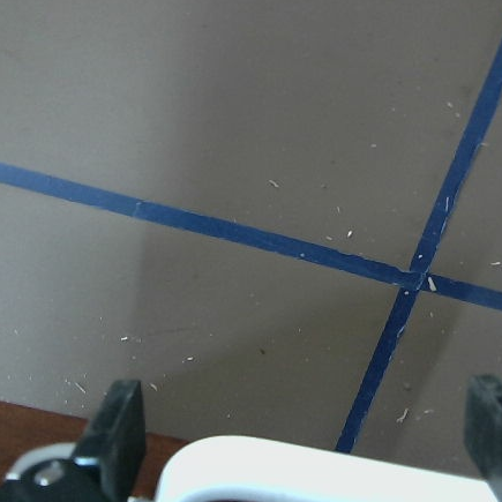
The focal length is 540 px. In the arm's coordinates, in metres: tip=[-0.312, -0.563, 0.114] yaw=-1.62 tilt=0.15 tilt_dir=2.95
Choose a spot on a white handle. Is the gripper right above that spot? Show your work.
White handle: pixel (326, 485)
Where the gripper would land: (298, 247)
Error right in the image: about 0.006 m
Error up in the image: about -0.029 m
Image right, in the arm's axes = (cos(yaw), sin(yaw)) = (cos(-1.62), sin(-1.62)) = (-0.049, -0.999)
Image up, in the arm's axes = (-sin(yaw), cos(yaw)) = (0.999, -0.049)
Move = error right * image right + error up * image up = 0.006 * (-0.049, -0.999) + (-0.029) * (0.999, -0.049) = (-0.029, -0.005) m
Target = tip + move = (-0.312, -0.563) + (-0.029, -0.005) = (-0.341, -0.568) m
Length of the move = sqrt((-0.029)^2 + (-0.005)^2) = 0.029 m
Lined up (within 0.02 m)? 0.029 >= 0.02, so no
